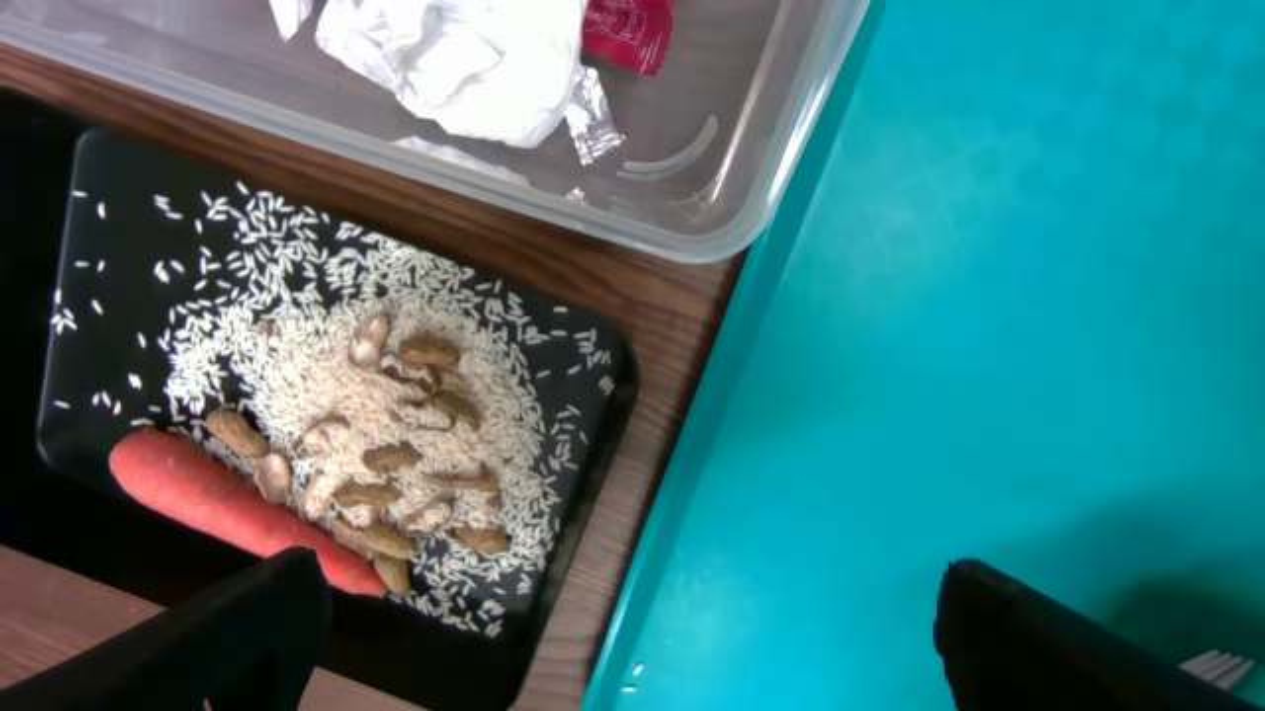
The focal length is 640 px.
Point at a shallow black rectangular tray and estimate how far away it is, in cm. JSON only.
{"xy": [72, 522], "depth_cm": 29.9}
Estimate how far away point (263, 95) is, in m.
0.25
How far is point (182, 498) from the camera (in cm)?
27.9
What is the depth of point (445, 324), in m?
0.27
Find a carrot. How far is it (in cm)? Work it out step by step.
Position in the image: (168, 474)
Opposite edges: (113, 448), (373, 569)
Size in the image = sqrt((373 - 113)**2 + (569 - 448)**2) = 287 px
True size ~ 12.4 cm
Depth = focal length * true size / size in the image = 640 * 12.4 / 287 = 27.7 cm
